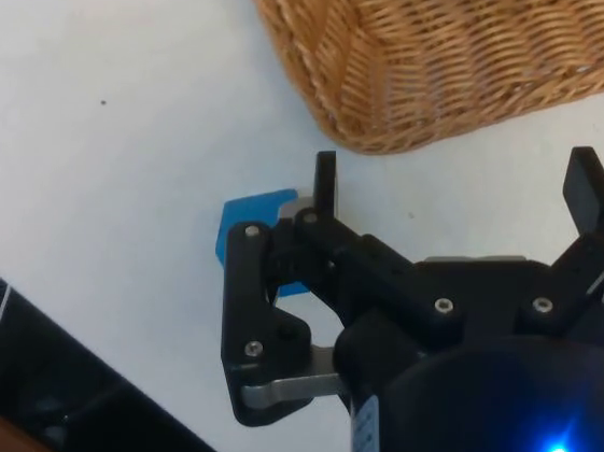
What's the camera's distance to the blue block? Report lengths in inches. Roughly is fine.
17 in
